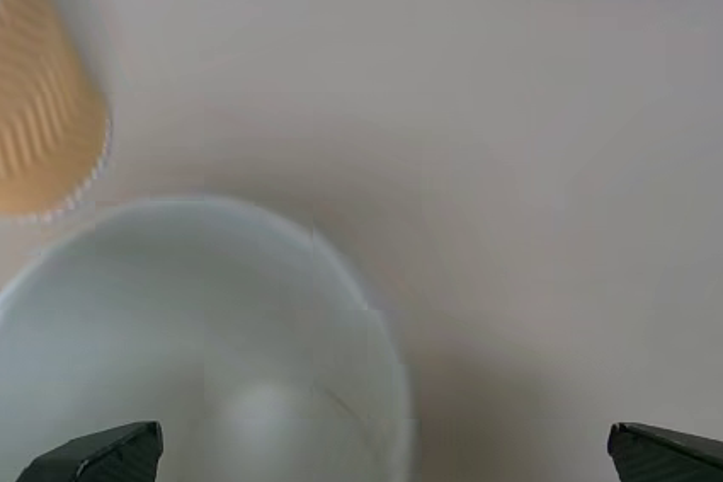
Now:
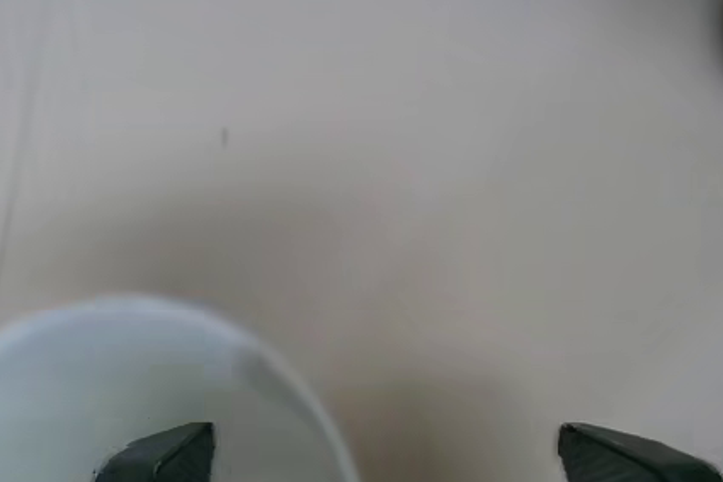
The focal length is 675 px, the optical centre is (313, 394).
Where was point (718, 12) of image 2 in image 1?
out of view
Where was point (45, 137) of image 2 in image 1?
out of view
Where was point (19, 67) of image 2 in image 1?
out of view
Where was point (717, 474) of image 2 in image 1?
on the gripper
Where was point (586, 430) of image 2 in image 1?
on the gripper
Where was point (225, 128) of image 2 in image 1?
out of view
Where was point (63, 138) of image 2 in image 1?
out of view
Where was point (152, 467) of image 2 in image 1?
on the gripper
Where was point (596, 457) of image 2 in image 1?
on the gripper
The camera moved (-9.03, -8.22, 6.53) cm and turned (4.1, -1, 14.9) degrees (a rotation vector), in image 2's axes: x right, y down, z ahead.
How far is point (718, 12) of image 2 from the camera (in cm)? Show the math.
Same point in image 1: out of view, so can't triangulate
Depth: about 16.9 cm
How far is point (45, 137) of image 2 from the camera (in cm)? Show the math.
Same point in image 1: out of view, so can't triangulate
Depth: about 21.6 cm
